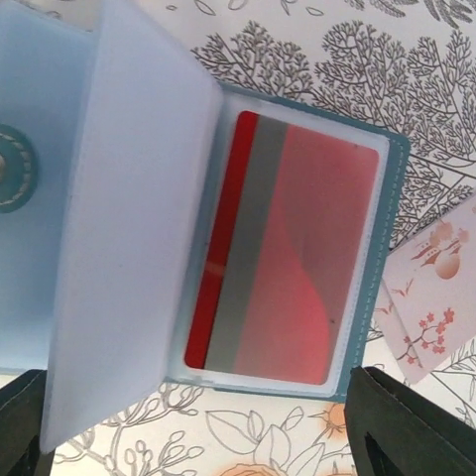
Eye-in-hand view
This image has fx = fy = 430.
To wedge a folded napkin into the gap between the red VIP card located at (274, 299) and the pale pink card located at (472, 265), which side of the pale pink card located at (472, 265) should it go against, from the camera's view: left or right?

left

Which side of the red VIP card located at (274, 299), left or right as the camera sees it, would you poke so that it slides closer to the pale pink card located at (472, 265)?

left

